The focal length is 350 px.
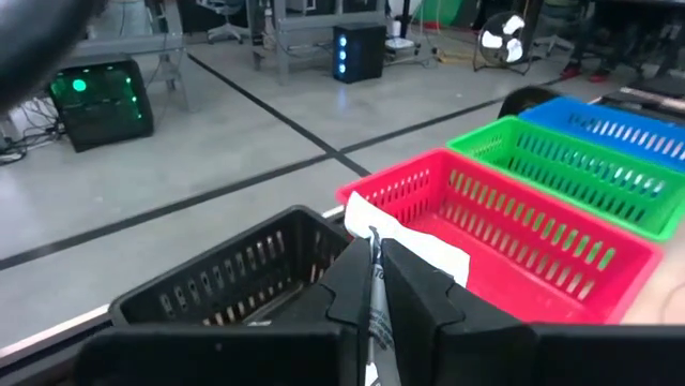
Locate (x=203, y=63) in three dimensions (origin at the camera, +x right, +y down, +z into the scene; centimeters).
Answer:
(-162.6, -152.4, 398.1)

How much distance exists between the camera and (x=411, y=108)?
291.7cm

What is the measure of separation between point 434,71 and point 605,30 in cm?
158.5

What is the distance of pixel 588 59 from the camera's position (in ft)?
11.80

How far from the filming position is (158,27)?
2.60 meters

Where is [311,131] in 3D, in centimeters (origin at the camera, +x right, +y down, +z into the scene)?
(-23.6, -46.5, 250.3)

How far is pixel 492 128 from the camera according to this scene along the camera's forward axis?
32.5cm

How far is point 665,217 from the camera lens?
227 millimetres

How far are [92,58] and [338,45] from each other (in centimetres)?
203.8

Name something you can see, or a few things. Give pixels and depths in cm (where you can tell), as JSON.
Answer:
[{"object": "white paper packet", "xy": [412, 246]}, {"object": "black slatted bin", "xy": [230, 269], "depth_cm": 18.8}]

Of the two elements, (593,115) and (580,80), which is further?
(580,80)

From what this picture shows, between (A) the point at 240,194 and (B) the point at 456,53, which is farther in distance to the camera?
(B) the point at 456,53

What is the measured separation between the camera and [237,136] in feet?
7.93

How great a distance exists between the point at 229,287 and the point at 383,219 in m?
0.12

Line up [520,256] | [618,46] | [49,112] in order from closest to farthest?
[520,256], [49,112], [618,46]

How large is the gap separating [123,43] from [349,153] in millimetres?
1752

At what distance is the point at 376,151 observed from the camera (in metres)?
2.27

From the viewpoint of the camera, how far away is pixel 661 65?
2.95m
